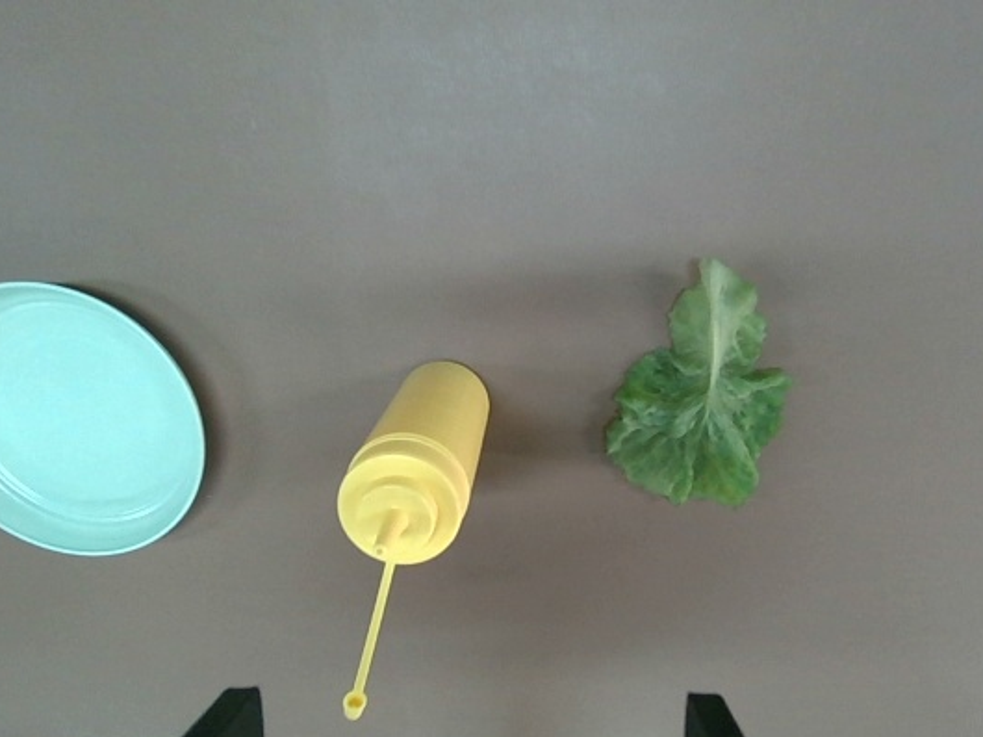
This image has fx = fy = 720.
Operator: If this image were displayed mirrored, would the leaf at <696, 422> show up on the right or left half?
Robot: left
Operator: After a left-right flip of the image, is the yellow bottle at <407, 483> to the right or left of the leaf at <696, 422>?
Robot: right
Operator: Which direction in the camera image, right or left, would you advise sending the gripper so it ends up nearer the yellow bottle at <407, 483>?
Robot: left
